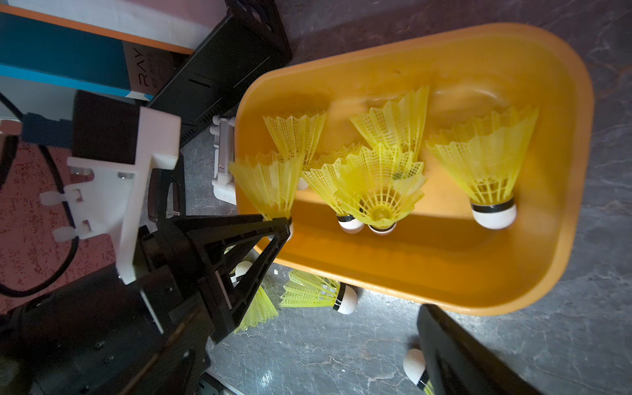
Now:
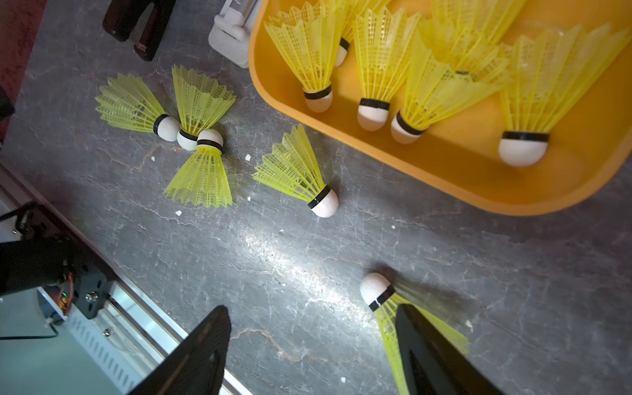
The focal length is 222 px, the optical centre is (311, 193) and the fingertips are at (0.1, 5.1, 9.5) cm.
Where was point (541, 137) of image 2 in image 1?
[505, 206]
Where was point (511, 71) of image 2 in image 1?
[444, 164]
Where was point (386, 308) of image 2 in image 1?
[430, 387]
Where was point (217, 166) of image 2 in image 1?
[257, 292]
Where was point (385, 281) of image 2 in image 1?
[422, 359]
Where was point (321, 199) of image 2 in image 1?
[341, 300]
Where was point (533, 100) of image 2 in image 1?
[476, 184]
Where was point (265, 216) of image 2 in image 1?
[307, 316]
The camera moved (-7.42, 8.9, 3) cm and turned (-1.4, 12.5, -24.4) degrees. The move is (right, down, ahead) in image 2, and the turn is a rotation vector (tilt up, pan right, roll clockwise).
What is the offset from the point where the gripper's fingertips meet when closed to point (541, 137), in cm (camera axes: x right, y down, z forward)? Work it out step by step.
In image 1: (505, 206)
Lens distortion: small
Without the rotation = (505, 206) rotated by (1.4, -12.5, 24.4) degrees = (415, 258)
Shift in x = 415 - 541 = -126 px
Pixels from centre = 415 - 311 = 104 px
Depth = (focal length * move right - pixels from centre * move ahead) / shift = (222 * (-7.42) - 104 * 3) / (-126) = (-1647.24 - 312) / (-126) = -1959.24 / (-126) = 15.5 cm
Right of the camera: about 16.1 cm
Down from the camera: about -3.6 cm
Offset = (right, down, depth) - fingertips = (16.1, -3.6, 15.5) - (0.1, 5.1, 9.5) = (16.0, -8.7, 6.0) cm
Between the fingers? no
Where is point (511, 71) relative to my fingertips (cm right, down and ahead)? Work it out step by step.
In image 1: (444, 164)
Lens distortion: small
Without the rotation = (444, 164) rotated by (1.4, -12.5, 24.4) degrees = (387, 204)
Shift in y = 204 - 71 = 133 px
Pixels from centre = 204 - 193 = 11 px
Depth = (focal length * move down - pixels from centre * move ahead) / shift = (222 * 8.9 - 11 * 3) / 133 = (1975.8 - 33) / 133 = 1942.8 / 133 = 14.6 cm
Right of the camera: about 13.2 cm
Down from the camera: about -7.5 cm
Offset = (right, down, depth) - fingertips = (13.2, -7.5, 14.6) - (0.1, 5.1, 9.5) = (13.1, -12.6, 5.1) cm
Between the fingers? no
